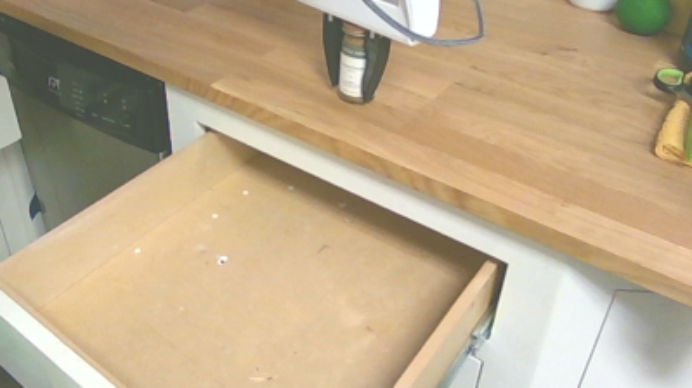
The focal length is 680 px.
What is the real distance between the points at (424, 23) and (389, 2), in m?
0.045
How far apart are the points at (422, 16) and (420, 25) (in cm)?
0.9
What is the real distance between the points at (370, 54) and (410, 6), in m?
0.100
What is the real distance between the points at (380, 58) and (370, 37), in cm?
3.0
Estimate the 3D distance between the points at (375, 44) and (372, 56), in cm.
1.7
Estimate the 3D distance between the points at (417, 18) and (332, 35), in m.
0.143
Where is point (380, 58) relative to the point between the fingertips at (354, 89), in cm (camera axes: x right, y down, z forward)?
2.3, -3.4, -5.4
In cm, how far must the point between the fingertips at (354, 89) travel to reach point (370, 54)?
6.9
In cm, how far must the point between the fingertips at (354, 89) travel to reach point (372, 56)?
6.9
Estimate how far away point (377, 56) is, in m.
0.778
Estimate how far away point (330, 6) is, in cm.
79.4
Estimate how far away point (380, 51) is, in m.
0.777
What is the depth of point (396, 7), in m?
0.718
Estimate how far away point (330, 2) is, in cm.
79.2
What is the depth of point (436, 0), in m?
0.708
